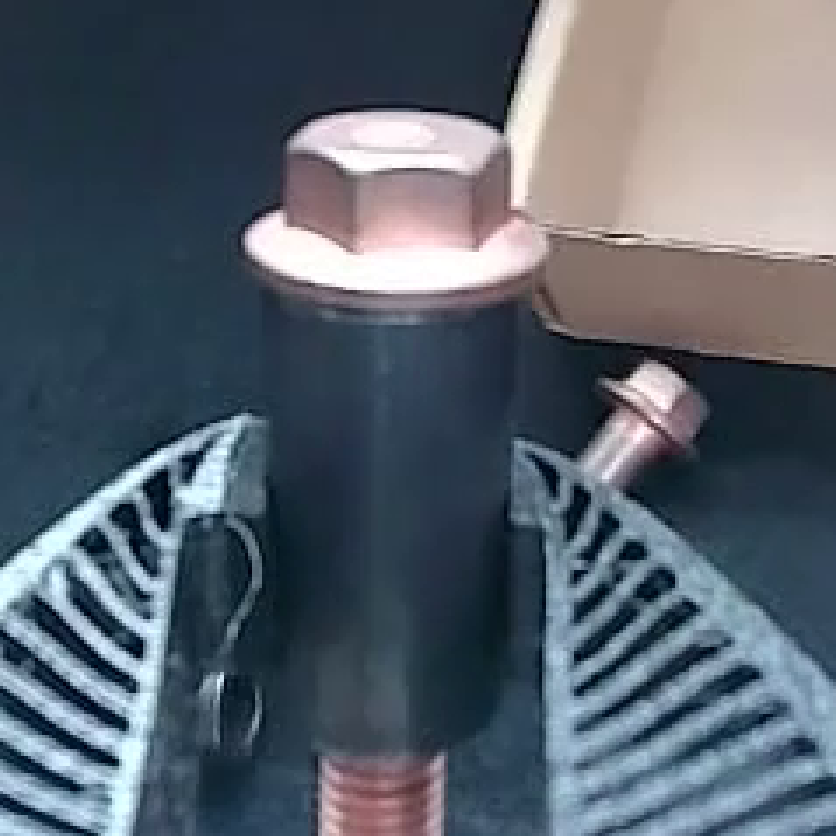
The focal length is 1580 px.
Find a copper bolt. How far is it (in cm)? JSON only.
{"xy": [655, 418], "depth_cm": 25.2}
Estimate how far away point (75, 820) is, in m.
0.088
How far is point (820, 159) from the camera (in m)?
0.282
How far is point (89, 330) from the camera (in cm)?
31.8
